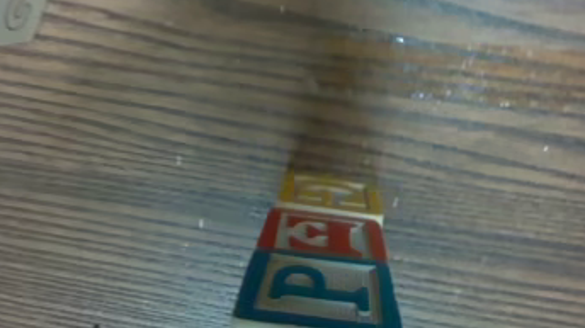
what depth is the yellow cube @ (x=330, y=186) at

roughly 17.1 centimetres

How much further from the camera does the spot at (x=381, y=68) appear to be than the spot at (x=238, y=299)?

roughly 6.9 centimetres

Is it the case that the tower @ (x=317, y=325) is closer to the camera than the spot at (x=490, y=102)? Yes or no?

yes

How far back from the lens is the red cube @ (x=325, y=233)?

roughly 13.3 centimetres

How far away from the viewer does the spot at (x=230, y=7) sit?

roughly 16.8 centimetres

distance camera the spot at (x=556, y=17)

roughly 16.1 centimetres

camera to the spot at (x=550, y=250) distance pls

roughly 17.9 centimetres

